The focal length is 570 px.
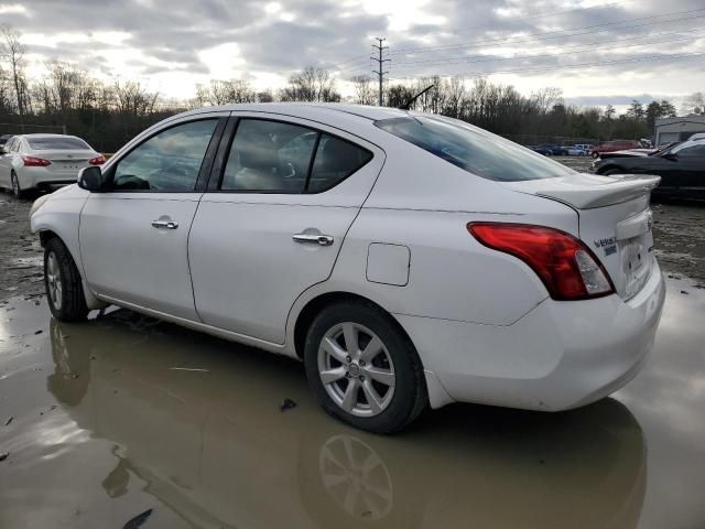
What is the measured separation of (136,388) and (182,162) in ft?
4.80

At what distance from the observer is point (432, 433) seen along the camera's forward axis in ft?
9.71

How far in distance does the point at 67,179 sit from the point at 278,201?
11.6m

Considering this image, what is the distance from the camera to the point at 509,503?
2426 mm

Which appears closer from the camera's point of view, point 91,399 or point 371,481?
point 371,481

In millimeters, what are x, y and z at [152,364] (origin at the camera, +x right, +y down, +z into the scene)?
(-1349, 673, 3871)

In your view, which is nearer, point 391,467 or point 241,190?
point 391,467

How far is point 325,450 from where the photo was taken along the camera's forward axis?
9.22ft

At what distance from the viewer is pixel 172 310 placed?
3709 millimetres

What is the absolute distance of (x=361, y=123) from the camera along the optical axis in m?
3.03

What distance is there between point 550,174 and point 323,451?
1.87m

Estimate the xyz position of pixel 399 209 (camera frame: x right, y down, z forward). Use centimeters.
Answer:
(22, -25, 268)

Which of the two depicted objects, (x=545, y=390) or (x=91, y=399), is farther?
(x=91, y=399)

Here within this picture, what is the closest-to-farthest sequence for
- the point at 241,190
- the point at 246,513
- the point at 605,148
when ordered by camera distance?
the point at 246,513 → the point at 241,190 → the point at 605,148

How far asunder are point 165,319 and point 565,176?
266 cm

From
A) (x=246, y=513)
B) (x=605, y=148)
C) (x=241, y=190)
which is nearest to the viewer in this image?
(x=246, y=513)

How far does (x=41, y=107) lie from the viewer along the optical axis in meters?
58.5

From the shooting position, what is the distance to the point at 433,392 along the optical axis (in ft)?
8.57

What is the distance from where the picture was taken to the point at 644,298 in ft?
8.79

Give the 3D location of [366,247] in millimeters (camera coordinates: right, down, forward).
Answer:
(65, -80, 2688)

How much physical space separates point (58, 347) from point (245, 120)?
2.23 metres

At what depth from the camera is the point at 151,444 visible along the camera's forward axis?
2.88 m

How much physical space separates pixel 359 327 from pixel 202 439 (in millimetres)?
1002
